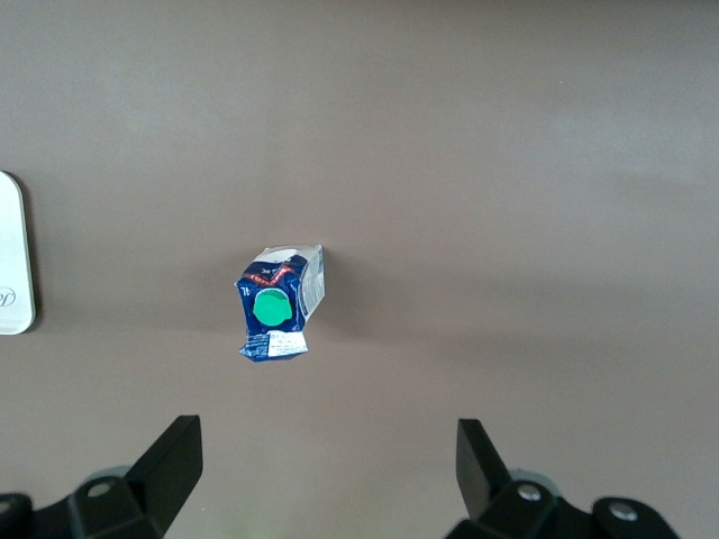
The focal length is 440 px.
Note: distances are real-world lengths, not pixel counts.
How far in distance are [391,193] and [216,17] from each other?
0.968 ft

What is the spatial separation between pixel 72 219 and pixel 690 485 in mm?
958

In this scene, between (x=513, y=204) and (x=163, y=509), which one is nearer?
(x=163, y=509)

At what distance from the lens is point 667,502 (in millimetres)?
654

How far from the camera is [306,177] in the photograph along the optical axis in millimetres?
551

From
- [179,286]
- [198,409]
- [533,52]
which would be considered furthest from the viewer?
[198,409]

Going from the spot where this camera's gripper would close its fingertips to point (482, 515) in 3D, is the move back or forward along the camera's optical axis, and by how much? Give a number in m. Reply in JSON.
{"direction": "back", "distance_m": 0.066}

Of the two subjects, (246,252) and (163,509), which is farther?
(246,252)

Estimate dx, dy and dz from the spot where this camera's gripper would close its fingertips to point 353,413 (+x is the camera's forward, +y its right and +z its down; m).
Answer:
(0.458, -0.002, 0.144)

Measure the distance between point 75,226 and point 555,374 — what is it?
68.0cm

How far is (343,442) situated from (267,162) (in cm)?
40.7

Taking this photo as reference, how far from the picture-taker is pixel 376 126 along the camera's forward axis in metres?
0.537

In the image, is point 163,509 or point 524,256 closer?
point 163,509

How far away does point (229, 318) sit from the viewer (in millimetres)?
591

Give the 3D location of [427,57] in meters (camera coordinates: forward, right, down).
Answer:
(0.521, 0.078, -0.257)

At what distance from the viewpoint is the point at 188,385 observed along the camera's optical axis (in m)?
0.613

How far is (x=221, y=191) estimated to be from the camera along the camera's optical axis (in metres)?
0.554

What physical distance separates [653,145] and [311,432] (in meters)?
0.596

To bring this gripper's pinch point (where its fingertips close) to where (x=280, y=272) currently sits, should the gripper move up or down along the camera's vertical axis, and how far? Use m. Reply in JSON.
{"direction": "up", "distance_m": 0.059}

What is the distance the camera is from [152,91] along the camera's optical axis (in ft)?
1.732

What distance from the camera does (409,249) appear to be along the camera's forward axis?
57.1 cm

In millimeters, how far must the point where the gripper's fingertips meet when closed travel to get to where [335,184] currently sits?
425

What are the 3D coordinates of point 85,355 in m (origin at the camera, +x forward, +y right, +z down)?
(0.603, -0.387, 0.118)

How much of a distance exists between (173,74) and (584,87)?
0.502 meters

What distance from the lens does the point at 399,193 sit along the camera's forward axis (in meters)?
0.555

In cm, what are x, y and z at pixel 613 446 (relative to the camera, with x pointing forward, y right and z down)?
(63.4, 37.0, 25.8)

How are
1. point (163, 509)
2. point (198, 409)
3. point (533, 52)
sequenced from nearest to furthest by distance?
point (163, 509), point (533, 52), point (198, 409)
